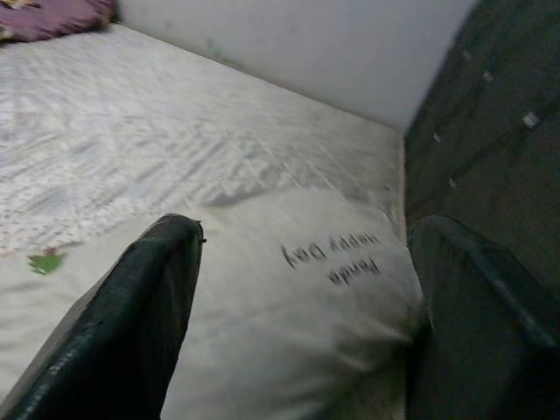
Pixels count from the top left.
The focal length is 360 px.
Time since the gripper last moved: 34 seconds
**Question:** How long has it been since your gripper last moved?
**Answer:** It has been 34 seconds since my gripper last moved.

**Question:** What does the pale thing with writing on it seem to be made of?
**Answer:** Soft fabric

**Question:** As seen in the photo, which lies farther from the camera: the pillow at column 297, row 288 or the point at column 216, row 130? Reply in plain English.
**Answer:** The point at column 216, row 130 is further.

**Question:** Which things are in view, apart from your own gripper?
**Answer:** A white pillow, a mattress, purple fabric, a wall and a dark padded panel

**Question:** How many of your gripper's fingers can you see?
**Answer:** I can see two of my gripper's fingers.

